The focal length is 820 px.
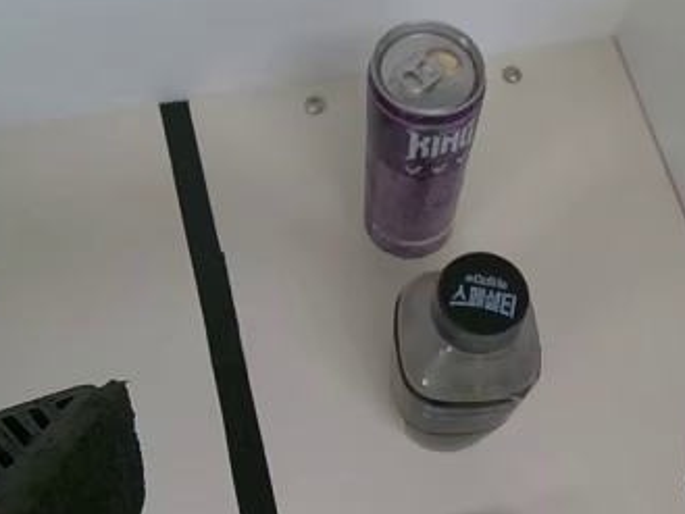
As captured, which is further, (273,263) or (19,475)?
(273,263)

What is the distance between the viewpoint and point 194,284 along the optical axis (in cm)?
51.5

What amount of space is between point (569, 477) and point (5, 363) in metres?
0.331

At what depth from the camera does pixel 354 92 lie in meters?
0.576

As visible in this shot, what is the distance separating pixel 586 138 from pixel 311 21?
197 mm

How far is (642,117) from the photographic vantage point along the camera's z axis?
22.27 inches

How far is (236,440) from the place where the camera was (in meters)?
0.472

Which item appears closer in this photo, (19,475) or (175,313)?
(19,475)

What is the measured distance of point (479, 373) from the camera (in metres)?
0.351

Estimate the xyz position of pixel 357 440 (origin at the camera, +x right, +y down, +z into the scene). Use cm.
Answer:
(0.9, 10.6, 47.0)

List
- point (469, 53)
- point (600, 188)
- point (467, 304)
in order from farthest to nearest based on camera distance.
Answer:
point (600, 188)
point (469, 53)
point (467, 304)

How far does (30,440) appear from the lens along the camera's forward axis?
0.102 metres

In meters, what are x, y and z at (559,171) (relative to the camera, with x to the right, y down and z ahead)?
(0.146, -0.058, 0.548)

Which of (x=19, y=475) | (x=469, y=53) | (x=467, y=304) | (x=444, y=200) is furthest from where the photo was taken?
(x=444, y=200)

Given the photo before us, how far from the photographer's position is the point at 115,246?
1.730 ft

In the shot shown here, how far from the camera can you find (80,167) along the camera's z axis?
55.2cm

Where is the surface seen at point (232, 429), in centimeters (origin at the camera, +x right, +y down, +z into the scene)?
(-6.2, 9.9, 47.5)

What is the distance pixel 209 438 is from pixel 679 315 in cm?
29.9

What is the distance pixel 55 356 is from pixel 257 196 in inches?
6.03

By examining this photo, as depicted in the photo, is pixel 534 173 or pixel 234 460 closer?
pixel 234 460

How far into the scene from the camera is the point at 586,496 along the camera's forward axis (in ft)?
1.482

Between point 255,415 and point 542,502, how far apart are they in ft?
0.570

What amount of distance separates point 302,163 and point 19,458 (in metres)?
0.461
